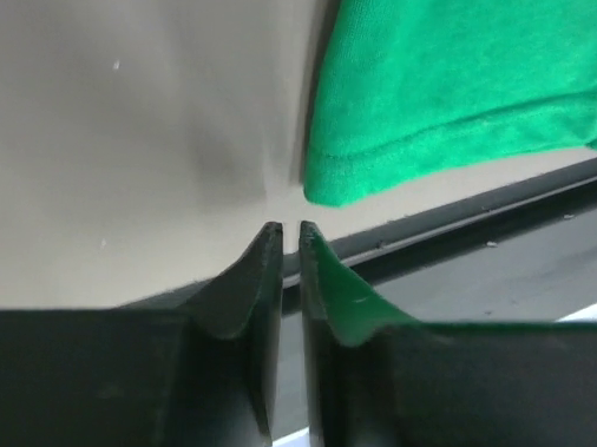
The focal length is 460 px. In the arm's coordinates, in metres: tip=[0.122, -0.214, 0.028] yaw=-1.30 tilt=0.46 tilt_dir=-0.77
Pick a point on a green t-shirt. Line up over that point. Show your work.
Green t-shirt: pixel (497, 30)
Going straight down, the gripper lands at: (268, 197)
Offset right in the image ≈ 0.078 m
Offset up in the image ≈ 0.052 m
Image right, in the arm's axes = (cos(yaw), sin(yaw)) = (cos(-1.30), sin(-1.30)) = (0.267, -0.964)
Image up, in the arm's axes = (-sin(yaw), cos(yaw)) = (0.964, 0.267)
Move = offset right × image right + offset up × image up = 0.078 × (0.267, -0.964) + 0.052 × (0.964, 0.267) = (0.071, -0.061) m
New position = tip + move = (0.122, -0.214) + (0.071, -0.061) = (0.193, -0.275) m
Distance to move = √(0.071² + (-0.061)²) = 0.094 m
Already lined up (within 0.02 m)? 0.094 ≥ 0.02, so no
